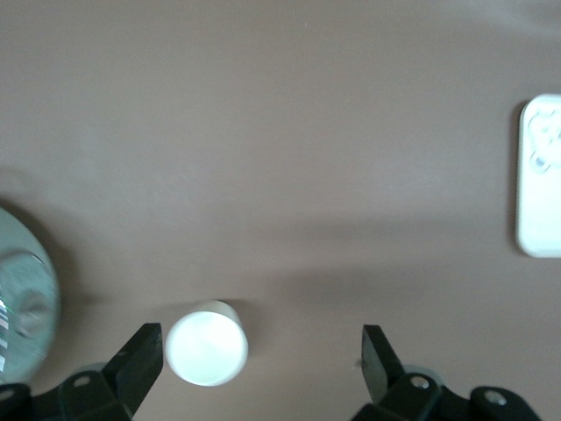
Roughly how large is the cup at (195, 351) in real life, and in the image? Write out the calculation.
Actual span ≈ 8.2 cm
Endpoints: (169, 365), (242, 329)
Span in pixels = sqrt((242 - 169)^2 + (365 - 329)^2) = 81 px
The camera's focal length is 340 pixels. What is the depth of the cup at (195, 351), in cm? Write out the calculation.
Distance from the camera = focal length * actual span / span in pixels = 340 * 8.2 / 81 = 34.4 cm
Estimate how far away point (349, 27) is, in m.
0.44
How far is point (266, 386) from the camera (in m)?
0.44
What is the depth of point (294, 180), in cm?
44.0
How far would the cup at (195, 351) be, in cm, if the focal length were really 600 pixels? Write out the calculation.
Distance from the camera = focal length * actual span / span in pixels = 600 * 8.2 / 81 = 60.7 cm
